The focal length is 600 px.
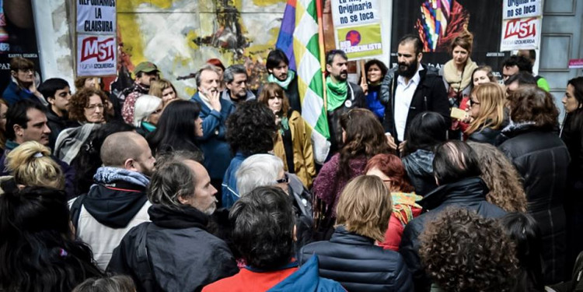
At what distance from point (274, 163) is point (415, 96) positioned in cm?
314

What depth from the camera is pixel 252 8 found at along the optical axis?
10578mm

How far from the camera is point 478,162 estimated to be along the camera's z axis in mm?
3408

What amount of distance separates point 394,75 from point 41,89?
156 inches

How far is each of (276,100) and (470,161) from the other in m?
3.29

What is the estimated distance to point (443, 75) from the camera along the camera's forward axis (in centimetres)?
818

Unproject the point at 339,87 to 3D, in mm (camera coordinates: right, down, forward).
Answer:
(596, -727, 7438)

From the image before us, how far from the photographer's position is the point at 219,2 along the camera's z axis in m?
10.5

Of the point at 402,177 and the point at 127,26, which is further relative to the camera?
the point at 127,26

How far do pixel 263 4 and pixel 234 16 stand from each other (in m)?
0.56

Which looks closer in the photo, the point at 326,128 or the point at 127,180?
the point at 127,180

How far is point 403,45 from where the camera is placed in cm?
650

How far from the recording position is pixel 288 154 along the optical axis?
654 cm

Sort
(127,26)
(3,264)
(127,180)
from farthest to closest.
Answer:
(127,26) > (127,180) > (3,264)

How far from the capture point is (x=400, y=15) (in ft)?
36.0

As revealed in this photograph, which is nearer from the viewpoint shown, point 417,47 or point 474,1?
point 417,47

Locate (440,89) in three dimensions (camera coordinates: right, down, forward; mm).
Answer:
(1612, -615, 6457)

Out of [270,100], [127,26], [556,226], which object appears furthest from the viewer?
[127,26]

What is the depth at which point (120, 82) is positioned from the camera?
1012 centimetres

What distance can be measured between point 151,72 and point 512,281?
6.34 m

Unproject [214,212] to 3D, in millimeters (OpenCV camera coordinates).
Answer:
(-447, 382, 3445)

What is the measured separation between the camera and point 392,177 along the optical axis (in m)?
4.01

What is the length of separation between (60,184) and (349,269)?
2.10 m
